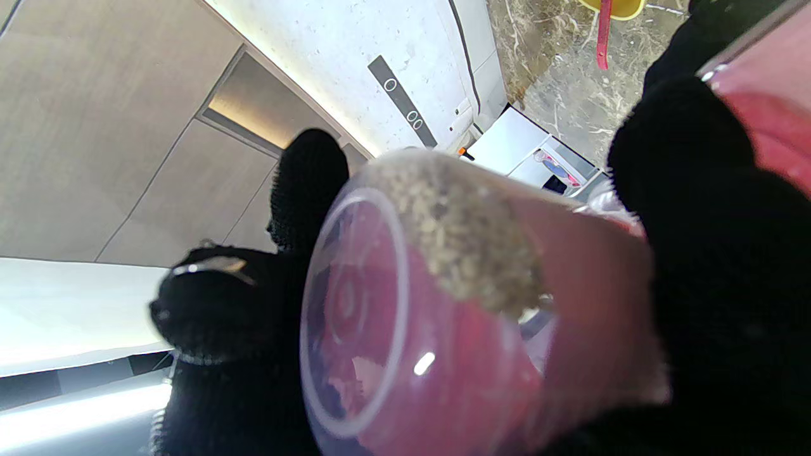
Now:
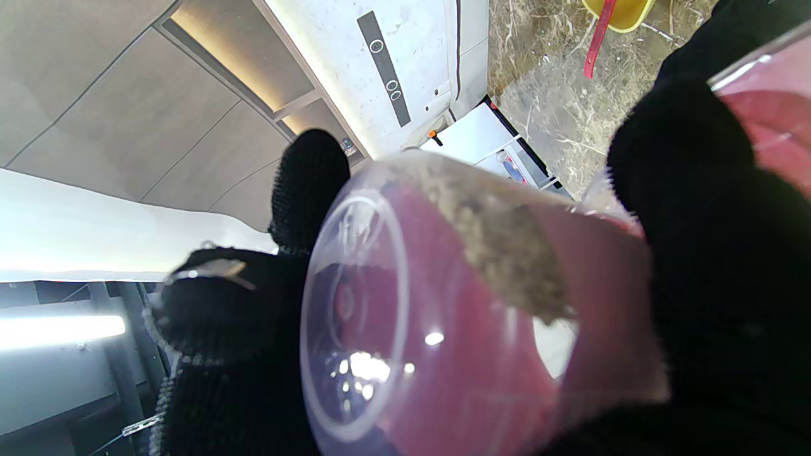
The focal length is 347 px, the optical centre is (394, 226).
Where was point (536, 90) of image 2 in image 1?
[557, 89]
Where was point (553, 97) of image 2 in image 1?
[575, 92]
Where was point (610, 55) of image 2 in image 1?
[622, 41]
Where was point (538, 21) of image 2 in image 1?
[541, 25]
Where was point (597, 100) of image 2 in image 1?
[621, 86]
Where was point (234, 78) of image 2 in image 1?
[269, 144]
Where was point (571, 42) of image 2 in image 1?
[580, 37]
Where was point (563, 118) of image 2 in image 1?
[591, 110]
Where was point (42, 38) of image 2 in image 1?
[109, 149]
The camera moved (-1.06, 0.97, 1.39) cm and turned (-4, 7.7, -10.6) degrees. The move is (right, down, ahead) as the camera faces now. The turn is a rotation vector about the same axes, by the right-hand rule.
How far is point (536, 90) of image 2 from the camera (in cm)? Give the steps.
In image 1: (557, 89)
Lens distortion: small
Corrected for the turn = (557, 89) rotated by (4, -7.7, 10.6) degrees = (530, 97)
Shift in y = 97 - 90 = 7 px, too small to triangulate
Depth by eye ≈ 89.1 cm
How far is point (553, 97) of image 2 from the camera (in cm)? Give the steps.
In image 1: (575, 92)
Lens distortion: small
Corrected for the turn = (575, 92) rotated by (4, -7.7, 10.6) degrees = (546, 103)
Shift in x = 546 - 553 = -7 px, too small to triangulate
Depth by eye ≈ 82.3 cm
